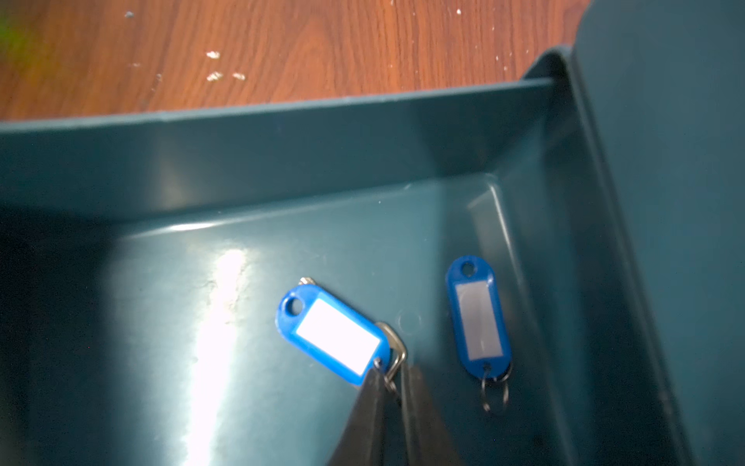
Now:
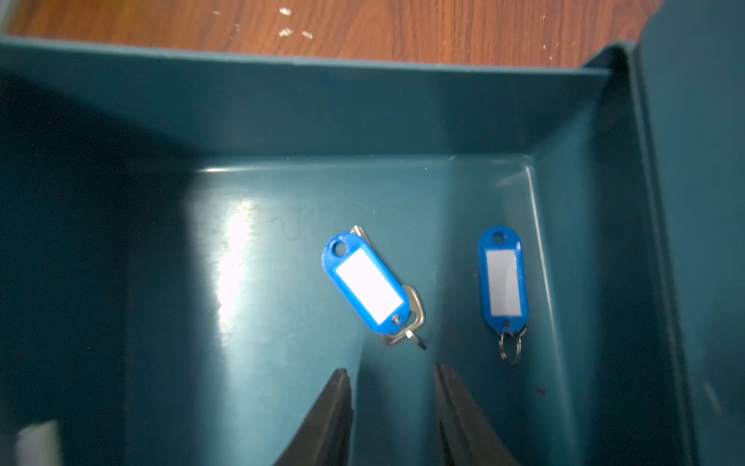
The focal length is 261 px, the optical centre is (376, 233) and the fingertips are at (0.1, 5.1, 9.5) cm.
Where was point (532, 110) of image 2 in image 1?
[486, 128]
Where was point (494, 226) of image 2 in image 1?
[461, 257]
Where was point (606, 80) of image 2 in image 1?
[550, 88]
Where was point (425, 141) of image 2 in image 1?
[379, 173]
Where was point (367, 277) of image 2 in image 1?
[334, 328]
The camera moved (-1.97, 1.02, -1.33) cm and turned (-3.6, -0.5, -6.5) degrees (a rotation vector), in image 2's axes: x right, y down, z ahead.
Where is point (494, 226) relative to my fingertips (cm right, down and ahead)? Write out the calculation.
Match in image 1: (461, 257)
Lens distortion: small
Corrected for the turn = (461, 257) rotated by (3.6, 0.5, 6.5) degrees = (461, 250)
Shift in x = 461 − 494 = -33 px
Pixels from centre = 461 − 376 = 85 px
Depth = (focal length × move right − pixels from centre × move ahead) ÷ shift = (261 × (-1.97) − 85 × (-1.33)) ÷ (-33) = (-514.17 − (-113.05)) ÷ (-33) = -401.12 ÷ (-33) = 12.2 cm
Right of the camera = (x − centre x) × depth ÷ focal length = (494 − 376) × 12.2 ÷ 261 = 5.5 cm
Down from the camera = (y − centre y) × depth ÷ focal length = (226 − 233) × 12.2 ÷ 261 = -0.3 cm
From the fingertips = (right, down, depth) − fingertips = (5.5, -0.3, 12.2) − (0.1, 5.1, 9.5) = (5.4, -5.4, 2.7) cm
Would the fingertips close on that exact spot? no
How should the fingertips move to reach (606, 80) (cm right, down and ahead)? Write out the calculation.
Match in image 1: (550, 88)
Lens distortion: small
Corrected for the turn = (550, 88) rotated by (3.6, 0.5, 6.5) degrees = (577, 87)
Shift in x = 577 − 606 = -29 px
Pixels from centre = 577 − 376 = 201 px
Depth = (focal length × move right − pixels from centre × move ahead) ÷ shift = (261 × (-1.97) − 201 × (-1.33)) ÷ (-29) = (-514.17 − (-267.33)) ÷ (-29) = -246.84 ÷ (-29) = 8.5 cm
Right of the camera ≈ 7.5 cm
Down from the camera ≈ -4.7 cm
From the fingertips = (right, down, depth) − fingertips = (7.5, -4.7, 8.5) − (0.1, 5.1, 9.5) = (7.4, -9.8, -1.0) cm
Would the fingertips close on that exact spot? no
